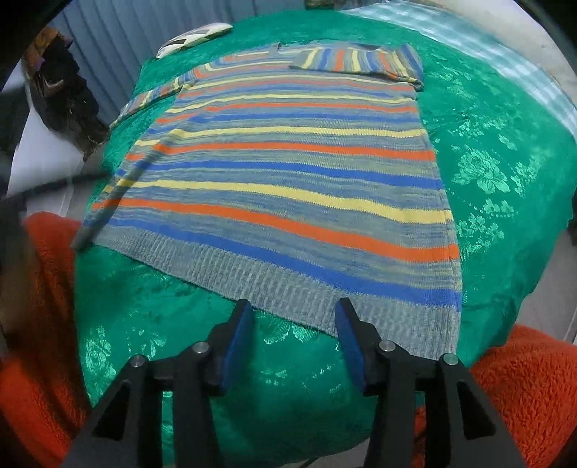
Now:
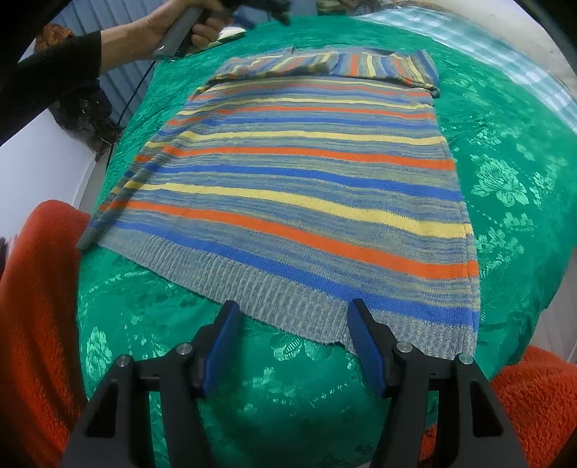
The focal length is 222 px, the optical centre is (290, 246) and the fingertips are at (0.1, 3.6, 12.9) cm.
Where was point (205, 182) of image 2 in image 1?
[195, 177]
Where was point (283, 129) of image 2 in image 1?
[270, 125]
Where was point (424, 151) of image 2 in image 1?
[406, 143]
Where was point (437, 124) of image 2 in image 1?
[420, 117]
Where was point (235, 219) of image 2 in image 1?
[225, 211]
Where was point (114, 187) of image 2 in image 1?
[106, 186]
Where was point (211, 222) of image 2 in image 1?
[203, 215]
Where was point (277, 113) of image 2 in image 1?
[263, 109]
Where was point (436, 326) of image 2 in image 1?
[420, 307]
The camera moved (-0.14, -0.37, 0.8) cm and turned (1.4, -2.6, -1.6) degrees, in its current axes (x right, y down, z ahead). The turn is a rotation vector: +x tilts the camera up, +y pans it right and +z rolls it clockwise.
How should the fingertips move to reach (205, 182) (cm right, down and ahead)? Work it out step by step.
Same point in image 1: (195, 177)
Lens distortion: too large to triangulate
Depth ≈ 17.6 cm
Right of the camera ≈ -7.4 cm
Down from the camera ≈ -5.5 cm
From the fingertips = (right, down, depth) - fingertips = (-7.4, -5.5, 17.6) - (0.1, 3.6, 12.9) = (-7.5, -9.1, 4.7) cm
Would the fingertips close on that exact spot? no
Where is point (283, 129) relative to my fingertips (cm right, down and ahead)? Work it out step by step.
Same point in image 1: (270, 125)
Lens distortion: too large to triangulate
Depth ≈ 19.5 cm
Right of the camera ≈ -0.7 cm
Down from the camera ≈ -11.4 cm
From the fingertips = (right, down, depth) - fingertips = (-0.7, -11.4, 19.5) - (0.1, 3.6, 12.9) = (-0.8, -15.0, 6.6) cm
Would the fingertips close on that exact spot? no
